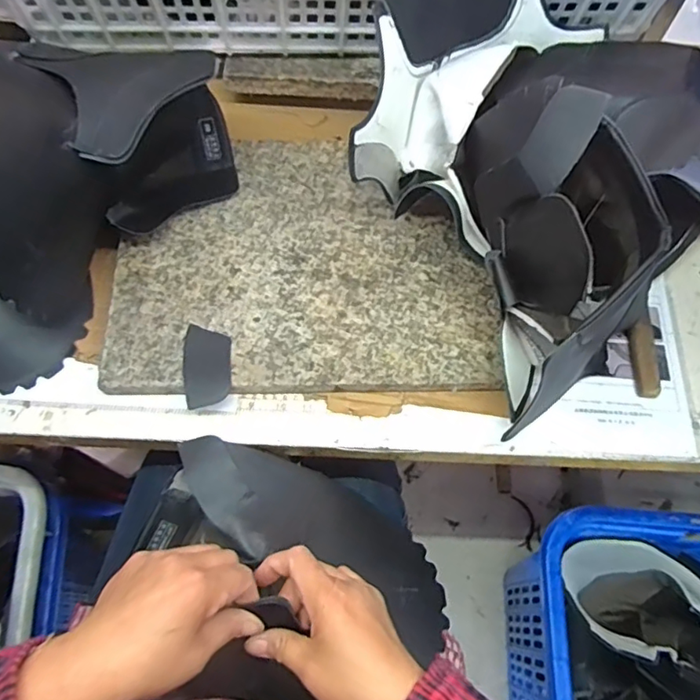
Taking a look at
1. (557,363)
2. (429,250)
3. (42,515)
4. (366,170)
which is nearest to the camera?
(557,363)

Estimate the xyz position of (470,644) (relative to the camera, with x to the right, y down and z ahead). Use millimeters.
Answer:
(246, 603, 1123)

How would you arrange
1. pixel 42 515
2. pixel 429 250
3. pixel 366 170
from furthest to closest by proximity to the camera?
pixel 42 515
pixel 429 250
pixel 366 170

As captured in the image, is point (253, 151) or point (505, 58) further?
point (253, 151)

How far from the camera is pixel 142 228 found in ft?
1.85

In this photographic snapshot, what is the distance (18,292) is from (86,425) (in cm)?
13.9

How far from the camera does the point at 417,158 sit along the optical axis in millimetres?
574

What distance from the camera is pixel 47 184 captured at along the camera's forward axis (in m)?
0.46

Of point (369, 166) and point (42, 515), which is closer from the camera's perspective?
point (369, 166)

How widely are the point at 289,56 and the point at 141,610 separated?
23.75 inches

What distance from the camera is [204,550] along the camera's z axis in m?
0.40

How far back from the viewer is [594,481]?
1.22 metres

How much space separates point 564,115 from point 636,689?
96.1 centimetres

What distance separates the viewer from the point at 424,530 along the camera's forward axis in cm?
122.0

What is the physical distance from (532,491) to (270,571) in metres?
1.00

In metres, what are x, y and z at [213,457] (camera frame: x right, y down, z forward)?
(-0.127, 0.101, 0.514)

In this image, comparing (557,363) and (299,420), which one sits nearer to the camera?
(557,363)

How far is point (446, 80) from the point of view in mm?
548

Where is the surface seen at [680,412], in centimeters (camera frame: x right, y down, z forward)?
(32.9, 6.2, 55.1)

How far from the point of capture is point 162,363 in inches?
20.39

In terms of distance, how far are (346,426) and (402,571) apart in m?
0.14

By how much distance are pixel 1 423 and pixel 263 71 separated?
1.554 feet

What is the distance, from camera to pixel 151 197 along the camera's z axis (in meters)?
0.57
